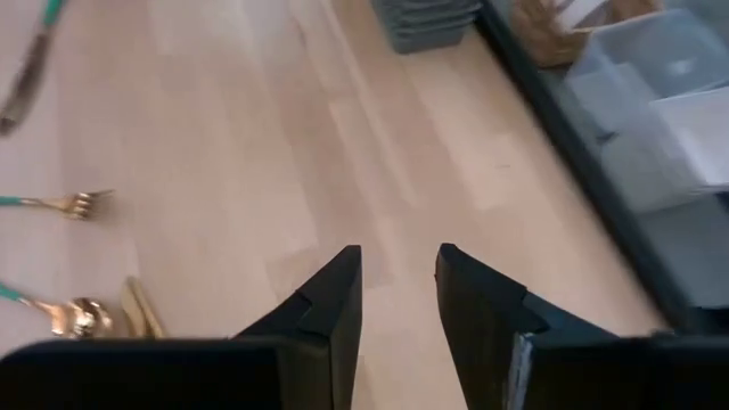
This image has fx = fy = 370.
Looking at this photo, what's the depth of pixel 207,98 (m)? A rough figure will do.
0.35
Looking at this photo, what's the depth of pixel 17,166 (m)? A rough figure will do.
0.31
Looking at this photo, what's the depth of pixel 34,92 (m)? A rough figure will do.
0.34
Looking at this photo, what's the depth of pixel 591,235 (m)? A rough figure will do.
0.33
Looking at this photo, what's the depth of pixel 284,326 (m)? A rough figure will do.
0.06
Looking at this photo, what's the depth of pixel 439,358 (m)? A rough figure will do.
0.28
